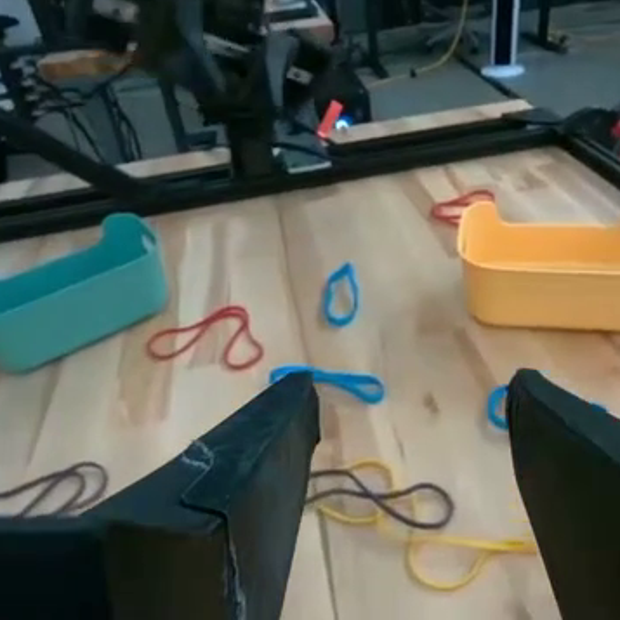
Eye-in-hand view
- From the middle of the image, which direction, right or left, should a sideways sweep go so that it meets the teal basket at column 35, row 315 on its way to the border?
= left
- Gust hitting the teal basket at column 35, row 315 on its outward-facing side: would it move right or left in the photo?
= right
